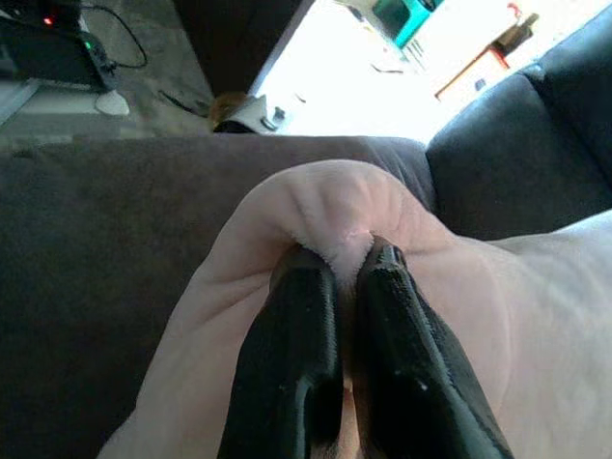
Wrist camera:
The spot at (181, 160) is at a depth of 32.5 cm.
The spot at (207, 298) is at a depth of 11.4 cm.
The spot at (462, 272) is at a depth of 11.8 cm.
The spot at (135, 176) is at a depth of 29.5 cm.
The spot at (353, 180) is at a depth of 9.7 cm.
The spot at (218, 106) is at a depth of 100.5 cm.
